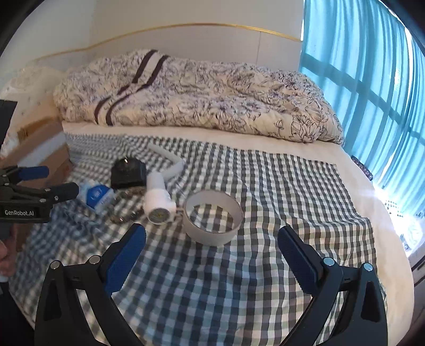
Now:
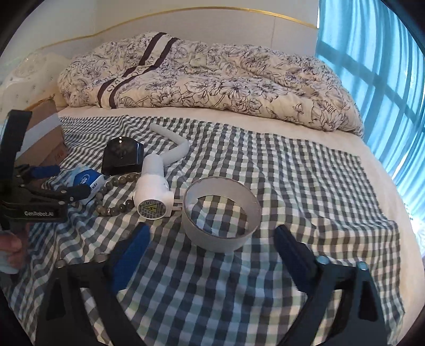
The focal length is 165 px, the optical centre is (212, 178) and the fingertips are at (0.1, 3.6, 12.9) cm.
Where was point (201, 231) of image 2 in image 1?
[198, 228]
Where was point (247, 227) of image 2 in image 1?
[233, 227]
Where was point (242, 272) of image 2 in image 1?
[231, 259]
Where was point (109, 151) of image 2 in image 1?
[116, 170]
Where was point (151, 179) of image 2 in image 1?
[156, 192]
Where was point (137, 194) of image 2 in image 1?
[146, 205]
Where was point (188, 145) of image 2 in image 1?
[183, 163]
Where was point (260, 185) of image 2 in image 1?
[243, 194]
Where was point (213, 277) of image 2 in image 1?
[209, 264]
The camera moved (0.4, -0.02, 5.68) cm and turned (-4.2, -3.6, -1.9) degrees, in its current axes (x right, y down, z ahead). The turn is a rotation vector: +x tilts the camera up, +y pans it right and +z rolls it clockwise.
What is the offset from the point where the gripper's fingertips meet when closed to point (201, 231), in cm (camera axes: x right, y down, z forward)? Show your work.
Match in image 1: (198, 228)
Lens distortion: small
Corrected for the turn = (198, 228) rotated by (4.2, 3.6, 1.9) degrees = (207, 215)
Disparity in y = 215 − 231 = -16 px
Pixels from centre = 215 − 178 = 37 px
Depth = (focal length × move down − pixels from centre × move ahead) ÷ disparity = (165 × (-0.02) − 37 × 5.68) ÷ (-16) = (-3.3 − 210.16) ÷ (-16) = -213.46 ÷ (-16) = 13.3 cm
Right of the camera = (x − centre x) × depth ÷ focal length = (201 − 212) × 13.3 ÷ 165 = -0.9 cm
Down from the camera = (y − centre y) × depth ÷ focal length = (231 − 178) × 13.3 ÷ 165 = 4.3 cm
Offset = (right, down, depth) − fingertips = (-0.9, 4.3, 13.3) − (0.1, 3.6, 12.9) = (-1.0, 0.7, 0.4) cm
Would closing now pinch that exact spot? yes
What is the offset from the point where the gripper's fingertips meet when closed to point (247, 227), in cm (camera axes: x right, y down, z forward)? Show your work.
Match in image 1: (233, 227)
Lens distortion: small
Corrected for the turn = (233, 227) rotated by (4.2, 3.6, 1.9) degrees = (242, 215)
Disparity in y = 215 − 227 = -12 px
Pixels from centre = 215 − 178 = 37 px
Depth = (focal length × move down − pixels from centre × move ahead) ÷ disparity = (165 × (-0.02) − 37 × 5.68) ÷ (-12) = (-3.3 − 210.16) ÷ (-12) = -213.46 ÷ (-12) = 17.8 cm
Right of the camera ≈ 4.0 cm
Down from the camera ≈ 5.6 cm
Offset = (right, down, depth) − fingertips = (4.0, 5.6, 17.8) − (0.1, 3.6, 12.9) = (3.9, 2.0, 4.9) cm
Would closing now pinch that exact spot? no
